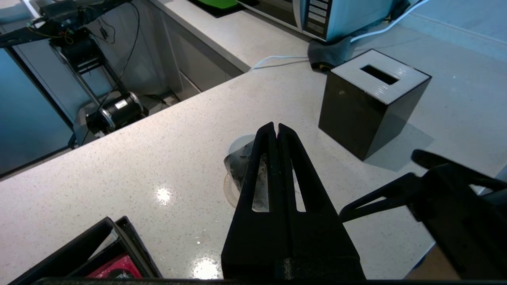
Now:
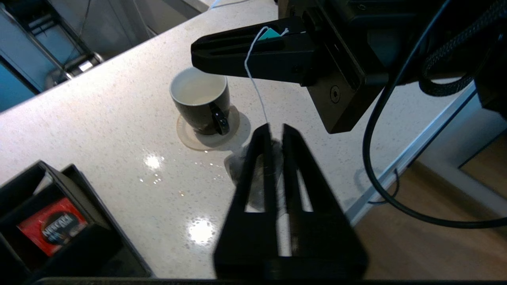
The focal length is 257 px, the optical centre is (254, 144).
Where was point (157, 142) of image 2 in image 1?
[204, 199]
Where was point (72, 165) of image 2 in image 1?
[125, 217]
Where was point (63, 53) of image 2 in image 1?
[101, 89]
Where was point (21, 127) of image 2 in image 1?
[76, 172]
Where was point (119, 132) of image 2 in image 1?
[168, 185]
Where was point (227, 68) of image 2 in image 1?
moved
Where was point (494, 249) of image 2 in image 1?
out of view
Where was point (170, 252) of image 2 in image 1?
out of view
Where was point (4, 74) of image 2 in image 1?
[43, 104]
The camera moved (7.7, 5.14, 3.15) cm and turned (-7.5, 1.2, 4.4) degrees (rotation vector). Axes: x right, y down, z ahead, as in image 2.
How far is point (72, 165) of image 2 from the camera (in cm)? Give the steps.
Same point in image 1: (125, 217)
Lens distortion: small
Without the rotation = (125, 217) rotated by (7.5, -1.2, -4.4) degrees = (127, 192)
Parallax in x = 127 - 72 = 55 px
Pixels from centre = 127 - 254 = -127 px
Depth = (focal length * move right - pixels from centre * move ahead) / parallax = (257 * 7.7 - (-127) * 3.15) / 55 = (1978.9 - (-400.05)) / 55 = 2378.95 / 55 = 43.3 cm
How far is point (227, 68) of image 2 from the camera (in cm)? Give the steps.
Same point in image 1: it moved, so can't triangulate
Depth by eye ~ 16.3 cm
